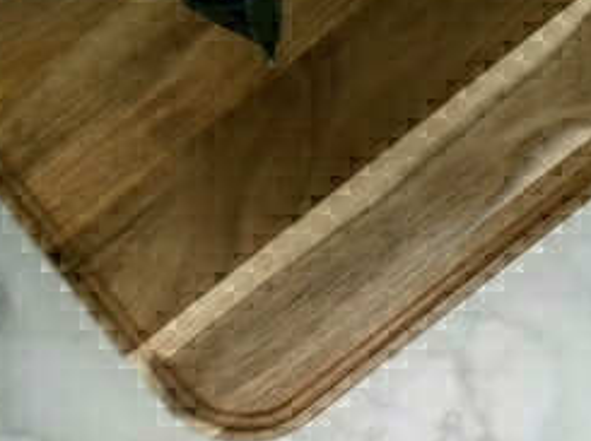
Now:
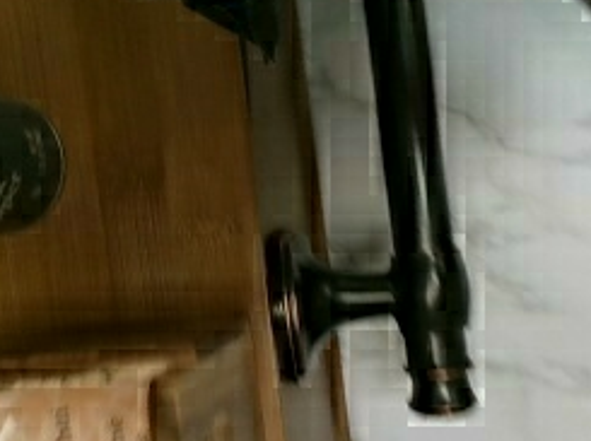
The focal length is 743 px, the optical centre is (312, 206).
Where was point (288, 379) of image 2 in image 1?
out of view
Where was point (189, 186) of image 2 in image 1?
out of view
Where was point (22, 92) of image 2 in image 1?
out of view
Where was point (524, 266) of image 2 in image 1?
out of view
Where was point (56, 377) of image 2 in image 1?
out of view
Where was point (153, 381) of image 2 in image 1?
out of view
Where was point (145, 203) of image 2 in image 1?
out of view
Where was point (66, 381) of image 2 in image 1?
out of view
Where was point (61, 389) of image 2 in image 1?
out of view
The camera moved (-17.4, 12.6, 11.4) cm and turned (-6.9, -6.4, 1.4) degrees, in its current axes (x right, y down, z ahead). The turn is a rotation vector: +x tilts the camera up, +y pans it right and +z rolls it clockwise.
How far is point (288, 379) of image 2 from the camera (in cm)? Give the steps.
Same point in image 1: out of view, so can't triangulate
Depth by eye ≈ 23.7 cm
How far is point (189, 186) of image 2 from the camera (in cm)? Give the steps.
Same point in image 1: out of view, so can't triangulate
Depth by eye ≈ 22.4 cm
